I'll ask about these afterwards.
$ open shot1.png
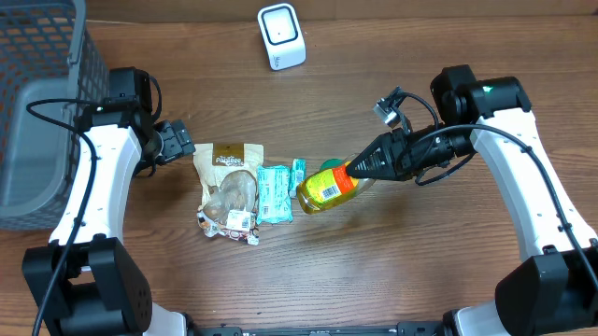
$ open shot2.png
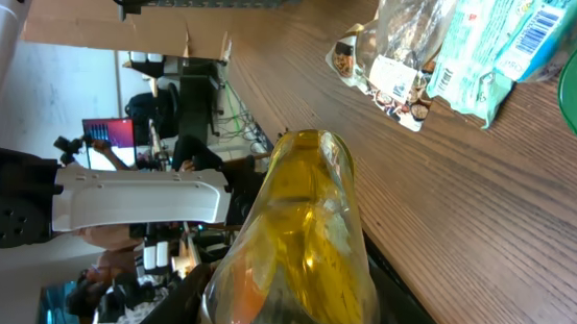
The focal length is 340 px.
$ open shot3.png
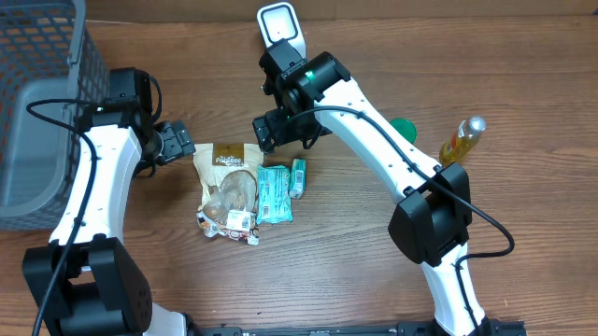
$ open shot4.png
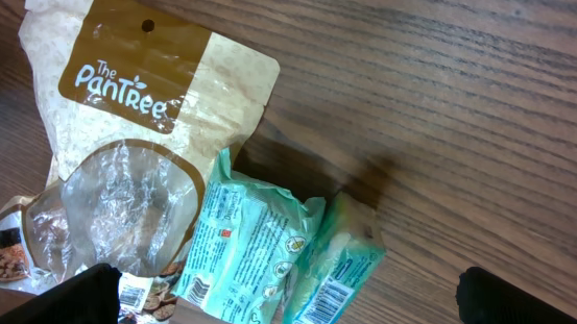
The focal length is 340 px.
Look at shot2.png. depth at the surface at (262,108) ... 76 centimeters
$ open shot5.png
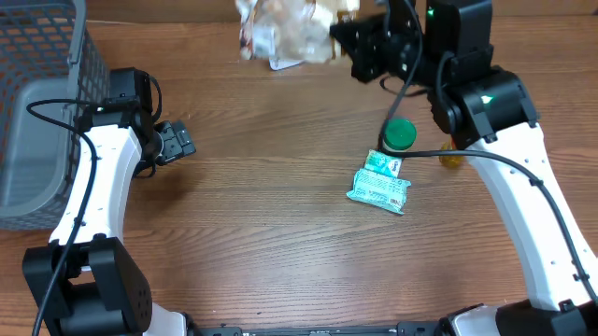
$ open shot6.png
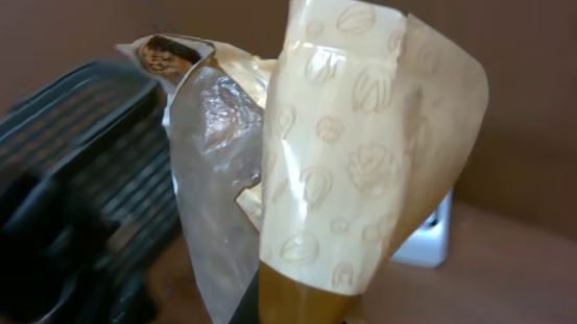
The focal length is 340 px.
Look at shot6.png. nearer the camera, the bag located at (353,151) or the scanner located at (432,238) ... the bag
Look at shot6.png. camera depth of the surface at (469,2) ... 33 centimeters
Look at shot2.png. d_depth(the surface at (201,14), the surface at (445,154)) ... 54 centimeters
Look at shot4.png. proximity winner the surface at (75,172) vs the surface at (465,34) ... the surface at (465,34)
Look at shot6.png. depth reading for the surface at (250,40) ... 63 centimeters
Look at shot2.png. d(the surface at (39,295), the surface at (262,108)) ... 453 centimeters
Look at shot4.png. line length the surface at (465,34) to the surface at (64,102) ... 23 centimeters
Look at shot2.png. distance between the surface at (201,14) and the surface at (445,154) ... 77 centimeters
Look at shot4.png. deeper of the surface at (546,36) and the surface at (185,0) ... the surface at (185,0)
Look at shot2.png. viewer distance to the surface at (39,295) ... 392 centimeters
